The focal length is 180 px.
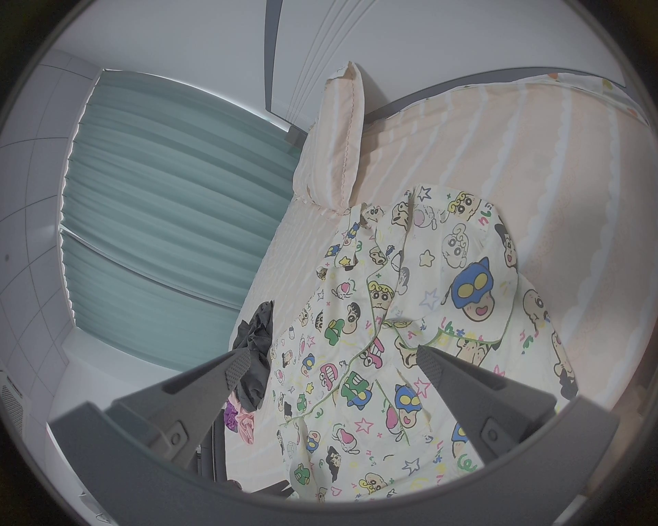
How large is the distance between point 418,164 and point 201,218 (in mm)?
1645

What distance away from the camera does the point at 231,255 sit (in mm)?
1536

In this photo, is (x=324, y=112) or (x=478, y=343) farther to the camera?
(x=324, y=112)

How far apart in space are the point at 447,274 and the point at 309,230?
1.670ft

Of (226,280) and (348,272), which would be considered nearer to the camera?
(348,272)

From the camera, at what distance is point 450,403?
0.055 metres

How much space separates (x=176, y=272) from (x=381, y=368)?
1.948 m

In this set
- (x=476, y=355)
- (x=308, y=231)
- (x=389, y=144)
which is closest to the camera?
(x=476, y=355)

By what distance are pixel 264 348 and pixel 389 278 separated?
1.718ft

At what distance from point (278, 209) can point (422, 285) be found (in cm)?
151.7

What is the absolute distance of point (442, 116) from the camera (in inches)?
9.70

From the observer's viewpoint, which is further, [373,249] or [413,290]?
[373,249]

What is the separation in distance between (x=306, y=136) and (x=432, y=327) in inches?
55.97

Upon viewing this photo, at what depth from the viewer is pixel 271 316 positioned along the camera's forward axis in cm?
65.2

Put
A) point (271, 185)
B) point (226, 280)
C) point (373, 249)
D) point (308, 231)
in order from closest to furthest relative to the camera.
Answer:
point (373, 249) → point (308, 231) → point (271, 185) → point (226, 280)

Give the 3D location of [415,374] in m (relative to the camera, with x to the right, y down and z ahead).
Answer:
(0.094, 0.122, 0.162)

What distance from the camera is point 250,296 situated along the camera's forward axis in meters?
1.260

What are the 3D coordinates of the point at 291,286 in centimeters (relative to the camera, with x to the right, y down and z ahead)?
(-12.5, 7.8, 58.9)

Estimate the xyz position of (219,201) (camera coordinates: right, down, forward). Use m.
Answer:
(-0.926, -0.523, 1.307)

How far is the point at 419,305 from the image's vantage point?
0.199m

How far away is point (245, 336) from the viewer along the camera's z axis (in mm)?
677

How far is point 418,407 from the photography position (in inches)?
5.62

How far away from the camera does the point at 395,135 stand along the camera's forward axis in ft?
1.200
